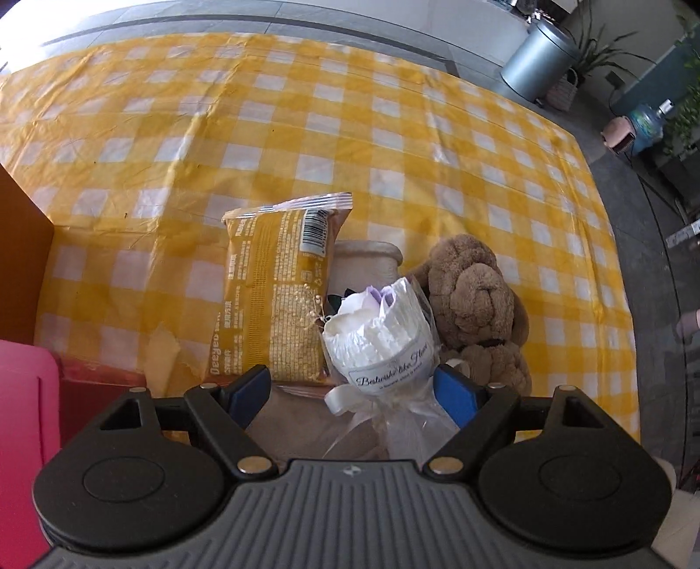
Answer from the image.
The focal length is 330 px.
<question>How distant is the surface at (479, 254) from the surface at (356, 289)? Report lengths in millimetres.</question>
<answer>88 millimetres</answer>
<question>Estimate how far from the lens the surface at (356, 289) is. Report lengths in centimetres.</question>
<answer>20.3 centimetres</answer>
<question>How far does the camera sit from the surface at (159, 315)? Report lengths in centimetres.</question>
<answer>18.6 centimetres</answer>
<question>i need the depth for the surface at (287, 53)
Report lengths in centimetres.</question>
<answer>29.2 centimetres</answer>
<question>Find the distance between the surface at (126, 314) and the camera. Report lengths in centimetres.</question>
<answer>18.0 centimetres</answer>
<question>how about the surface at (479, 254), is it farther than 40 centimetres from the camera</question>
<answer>no</answer>
